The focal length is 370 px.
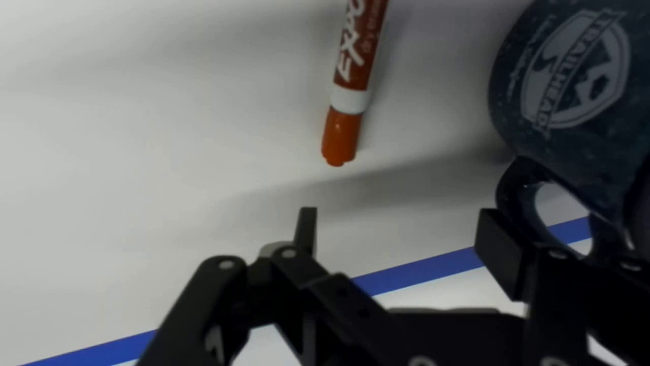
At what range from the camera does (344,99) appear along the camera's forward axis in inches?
6.43

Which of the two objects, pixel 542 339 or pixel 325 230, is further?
pixel 325 230

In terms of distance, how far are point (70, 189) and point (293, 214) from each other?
4.18 inches

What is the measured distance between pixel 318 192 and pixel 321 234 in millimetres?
30

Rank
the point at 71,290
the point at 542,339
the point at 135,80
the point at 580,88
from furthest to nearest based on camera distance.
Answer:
the point at 71,290 → the point at 135,80 → the point at 580,88 → the point at 542,339

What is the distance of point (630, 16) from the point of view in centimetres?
12.2

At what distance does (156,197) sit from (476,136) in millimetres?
169

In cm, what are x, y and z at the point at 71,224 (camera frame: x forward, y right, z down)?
(18.2, -12.5, 1.9)

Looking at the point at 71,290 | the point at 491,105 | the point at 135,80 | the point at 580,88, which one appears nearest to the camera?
the point at 580,88

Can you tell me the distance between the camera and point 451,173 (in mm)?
213

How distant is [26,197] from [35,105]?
4.7 cm

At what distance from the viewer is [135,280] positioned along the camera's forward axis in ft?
0.687

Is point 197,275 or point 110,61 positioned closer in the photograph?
point 197,275

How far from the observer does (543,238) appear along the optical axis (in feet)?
0.608

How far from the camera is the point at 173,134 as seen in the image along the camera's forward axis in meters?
0.168

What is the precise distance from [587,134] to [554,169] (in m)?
0.028

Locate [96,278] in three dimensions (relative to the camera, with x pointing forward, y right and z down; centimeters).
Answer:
(20.3, -12.5, 5.1)

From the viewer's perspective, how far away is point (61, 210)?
177 mm

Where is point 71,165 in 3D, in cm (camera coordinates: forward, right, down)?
(16.6, -11.4, -0.9)

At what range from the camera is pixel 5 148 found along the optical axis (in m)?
0.157

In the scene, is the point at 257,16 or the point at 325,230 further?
the point at 325,230

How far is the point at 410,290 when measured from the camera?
26.6 cm

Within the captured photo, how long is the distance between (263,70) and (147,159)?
0.068m
